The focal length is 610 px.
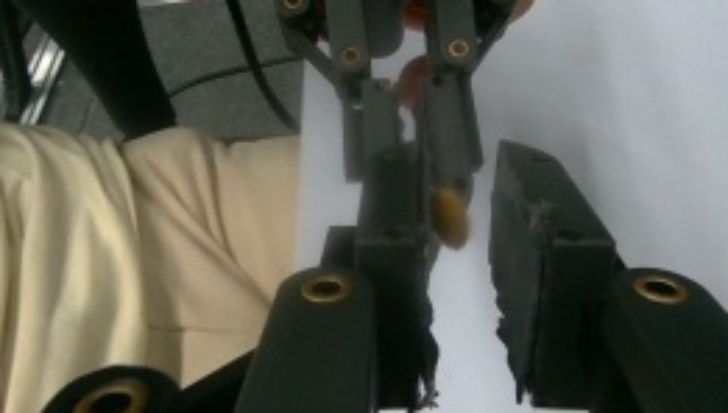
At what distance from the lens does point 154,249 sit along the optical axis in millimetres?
364

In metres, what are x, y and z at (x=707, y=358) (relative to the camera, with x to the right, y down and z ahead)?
(0.032, 0.014, 0.055)

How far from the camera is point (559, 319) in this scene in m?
0.073

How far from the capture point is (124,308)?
0.325 metres

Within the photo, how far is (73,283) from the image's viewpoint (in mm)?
319

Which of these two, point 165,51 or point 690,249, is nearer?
point 690,249

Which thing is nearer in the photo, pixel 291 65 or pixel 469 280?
pixel 469 280

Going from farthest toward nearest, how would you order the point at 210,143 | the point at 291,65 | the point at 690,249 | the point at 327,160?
the point at 291,65
the point at 210,143
the point at 327,160
the point at 690,249

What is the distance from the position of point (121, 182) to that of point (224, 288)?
0.091 m

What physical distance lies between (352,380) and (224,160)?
0.362 meters

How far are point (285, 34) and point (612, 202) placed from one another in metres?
0.208

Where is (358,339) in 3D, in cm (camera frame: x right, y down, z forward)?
(0.0, 1.4, 6.4)

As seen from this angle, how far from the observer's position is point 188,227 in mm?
375

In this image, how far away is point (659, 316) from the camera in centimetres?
6.1

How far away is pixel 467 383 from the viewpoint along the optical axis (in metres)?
0.275

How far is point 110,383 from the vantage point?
0.063 m

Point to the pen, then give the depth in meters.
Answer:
(450, 213), 0.143 meters

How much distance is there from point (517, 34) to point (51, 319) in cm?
29.8
